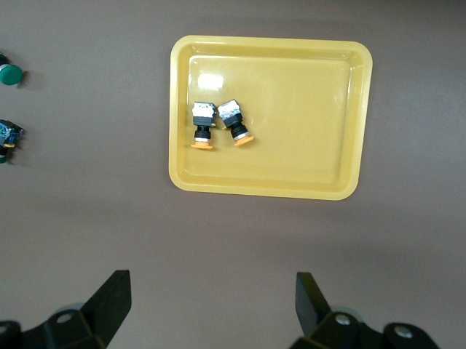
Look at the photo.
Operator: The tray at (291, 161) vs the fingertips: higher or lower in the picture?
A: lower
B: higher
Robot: B
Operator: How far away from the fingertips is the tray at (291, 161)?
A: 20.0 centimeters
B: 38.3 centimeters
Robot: B
